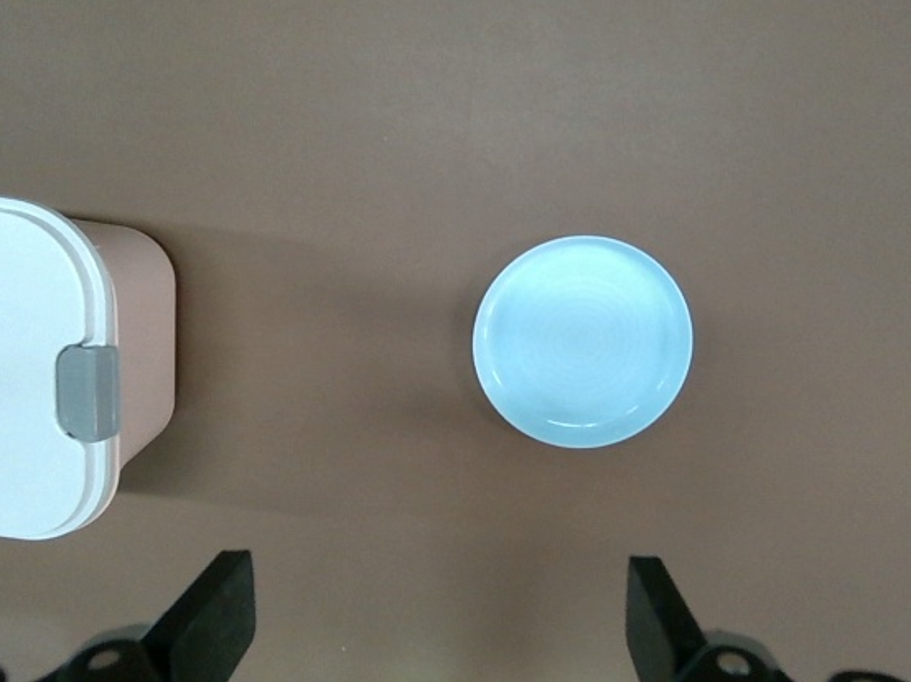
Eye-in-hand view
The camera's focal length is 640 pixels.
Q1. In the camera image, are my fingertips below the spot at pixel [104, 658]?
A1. no

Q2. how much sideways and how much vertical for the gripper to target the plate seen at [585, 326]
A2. right by 9.7 centimeters, up by 2.5 centimeters

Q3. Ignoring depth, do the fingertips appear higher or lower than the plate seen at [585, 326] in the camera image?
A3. lower

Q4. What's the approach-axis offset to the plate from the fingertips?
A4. 38.4 centimeters

